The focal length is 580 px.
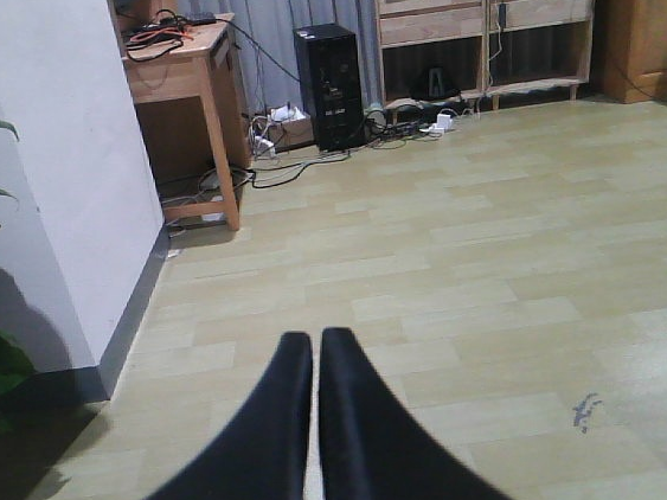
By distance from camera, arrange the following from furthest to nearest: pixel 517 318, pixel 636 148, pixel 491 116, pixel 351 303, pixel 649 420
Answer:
pixel 491 116 > pixel 636 148 > pixel 351 303 > pixel 517 318 > pixel 649 420

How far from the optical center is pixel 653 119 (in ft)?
9.78

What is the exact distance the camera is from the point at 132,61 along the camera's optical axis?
2.02 m

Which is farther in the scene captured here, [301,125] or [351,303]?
[301,125]

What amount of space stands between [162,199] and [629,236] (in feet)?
6.35

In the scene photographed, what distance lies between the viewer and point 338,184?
2.69 m

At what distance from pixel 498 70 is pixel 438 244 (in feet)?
6.58

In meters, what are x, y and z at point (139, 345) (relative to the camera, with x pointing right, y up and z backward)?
(-0.573, -0.281, -1.738)

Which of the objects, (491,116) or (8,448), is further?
(491,116)

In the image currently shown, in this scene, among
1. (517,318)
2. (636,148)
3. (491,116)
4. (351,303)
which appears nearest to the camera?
(517,318)

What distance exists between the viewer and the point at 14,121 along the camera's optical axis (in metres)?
1.22

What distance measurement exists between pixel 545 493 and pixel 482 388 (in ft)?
0.99

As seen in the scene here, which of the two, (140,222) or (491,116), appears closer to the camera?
(140,222)

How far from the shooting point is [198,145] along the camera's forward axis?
294.7 cm

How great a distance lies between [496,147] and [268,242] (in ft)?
4.31

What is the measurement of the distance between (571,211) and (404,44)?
146.9 centimetres

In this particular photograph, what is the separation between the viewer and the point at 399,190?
8.377 feet

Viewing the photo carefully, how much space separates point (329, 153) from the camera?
3.09m

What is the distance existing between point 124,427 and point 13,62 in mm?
876

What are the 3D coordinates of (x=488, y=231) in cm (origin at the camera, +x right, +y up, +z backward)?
(55.3, 6.6, -212.2)

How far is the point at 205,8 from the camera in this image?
3.39 metres

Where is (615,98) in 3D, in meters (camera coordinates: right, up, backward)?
(1.573, 0.847, -3.332)

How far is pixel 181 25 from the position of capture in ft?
7.75
